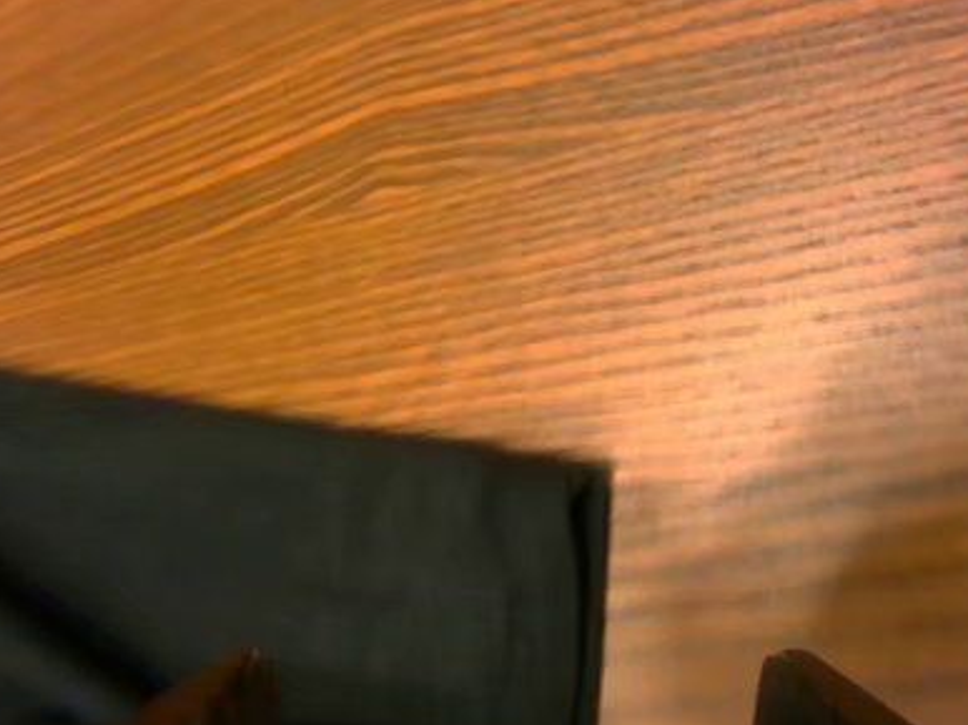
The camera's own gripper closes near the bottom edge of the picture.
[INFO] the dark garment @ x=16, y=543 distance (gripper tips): 0.23 metres
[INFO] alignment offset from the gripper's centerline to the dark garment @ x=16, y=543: left by 0.16 metres / down by 0.08 metres
